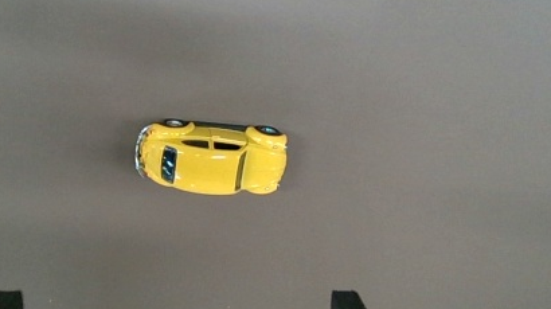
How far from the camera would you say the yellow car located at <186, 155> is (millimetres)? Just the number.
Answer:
355
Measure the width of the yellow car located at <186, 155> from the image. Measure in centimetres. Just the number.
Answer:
5.0
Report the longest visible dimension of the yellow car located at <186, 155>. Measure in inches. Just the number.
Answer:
4.2
